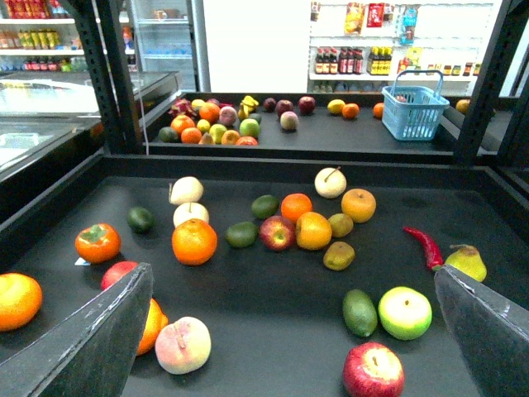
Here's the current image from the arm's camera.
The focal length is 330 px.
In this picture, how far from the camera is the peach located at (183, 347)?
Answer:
approximately 490 mm
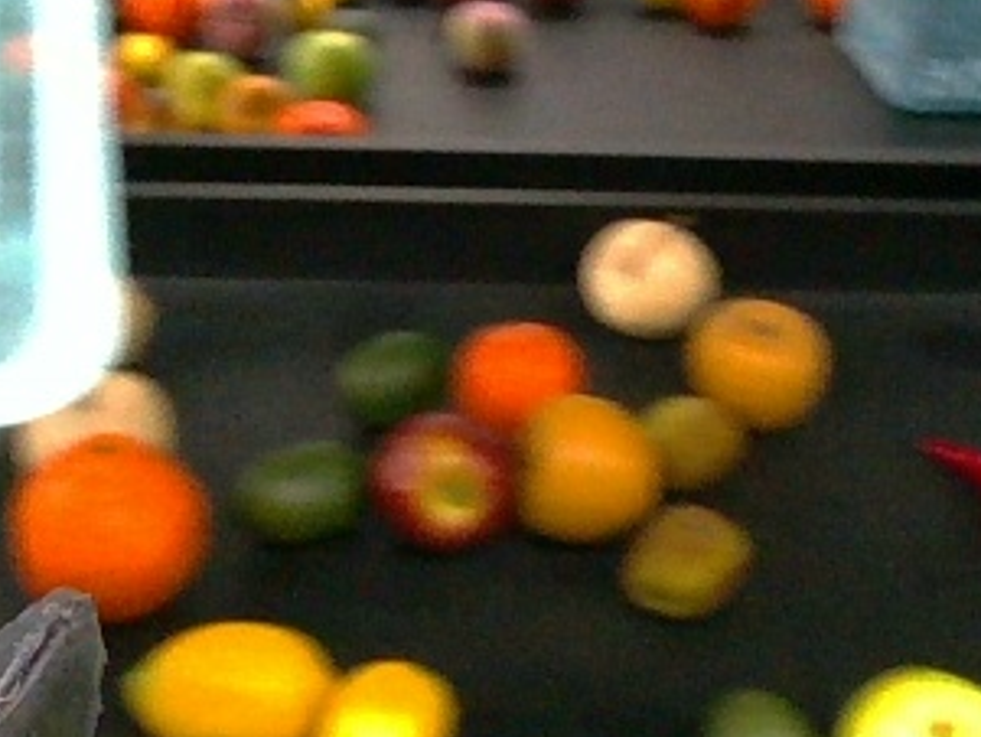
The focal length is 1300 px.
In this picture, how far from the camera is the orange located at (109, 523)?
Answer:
approximately 665 mm
